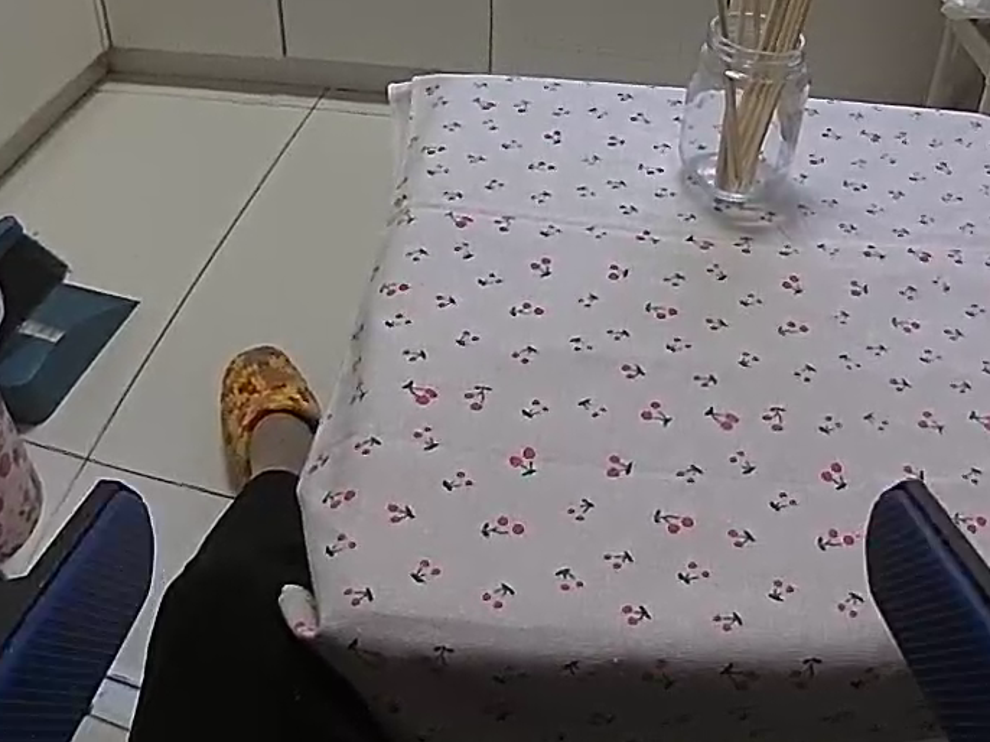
required jaw opening for the jar: 8.2 cm.
camera depth of the cloth near column 619, row 425: 45.4 cm.
straight-line distance the jar near column 746, row 98 to the cloth near column 619, row 425: 24.2 cm.
the jar distance from viewpoint: 56.8 cm.
